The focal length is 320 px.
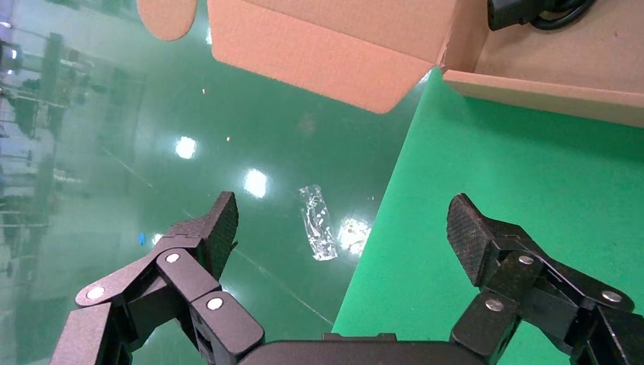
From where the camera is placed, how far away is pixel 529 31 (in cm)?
21.1

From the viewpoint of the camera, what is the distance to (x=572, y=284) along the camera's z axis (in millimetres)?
96

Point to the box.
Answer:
(531, 88)

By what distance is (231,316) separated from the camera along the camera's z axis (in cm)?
8.0

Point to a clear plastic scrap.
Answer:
(318, 222)

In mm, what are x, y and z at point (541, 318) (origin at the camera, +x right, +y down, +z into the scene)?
(69, 42, 102)

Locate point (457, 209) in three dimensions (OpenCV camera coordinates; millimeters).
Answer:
(63, 12, 147)

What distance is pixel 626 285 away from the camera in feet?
0.604

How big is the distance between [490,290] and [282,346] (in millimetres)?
57

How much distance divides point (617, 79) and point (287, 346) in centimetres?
22.3

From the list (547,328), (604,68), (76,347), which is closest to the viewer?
(76,347)

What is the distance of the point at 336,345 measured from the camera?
72 mm

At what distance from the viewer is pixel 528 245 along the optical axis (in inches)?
4.53

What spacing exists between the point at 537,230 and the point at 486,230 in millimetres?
110

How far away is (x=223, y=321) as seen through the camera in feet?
0.258

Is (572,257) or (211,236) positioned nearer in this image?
(211,236)

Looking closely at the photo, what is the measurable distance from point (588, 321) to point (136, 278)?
12.7 cm

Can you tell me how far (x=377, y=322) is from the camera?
254 millimetres
